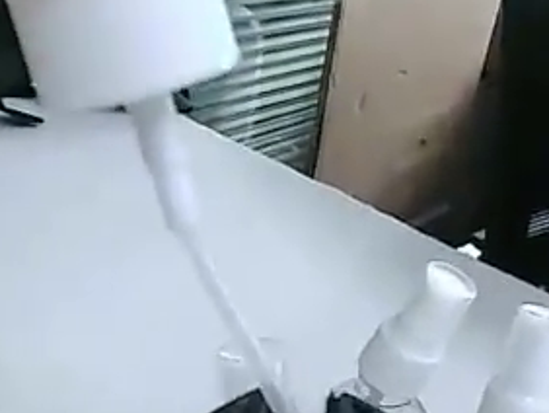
The spot at <530, 88> sits 61.5 centimetres from the camera.
The spot at <287, 149> sits 125.8 centimetres from the camera.
The spot at <429, 102> sits 144.4 centimetres from the camera.
The spot at <372, 39> sits 126.6 centimetres from the camera.
The spot at <277, 219> sits 59.2 centimetres from the camera.
